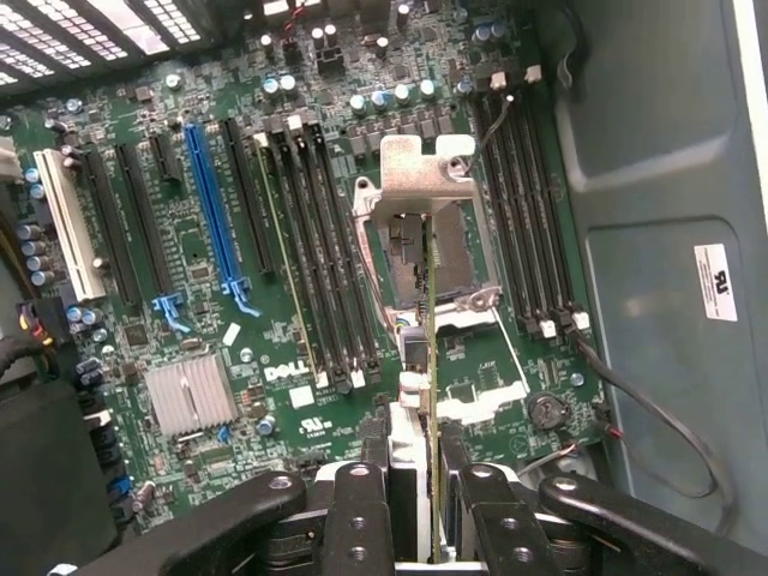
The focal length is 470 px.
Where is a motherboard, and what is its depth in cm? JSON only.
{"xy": [214, 252], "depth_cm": 28.0}
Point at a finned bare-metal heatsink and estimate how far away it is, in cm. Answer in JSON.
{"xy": [190, 395], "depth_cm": 27.9}
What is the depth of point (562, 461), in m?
0.315
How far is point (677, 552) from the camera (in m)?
0.081
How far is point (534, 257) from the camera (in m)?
0.286
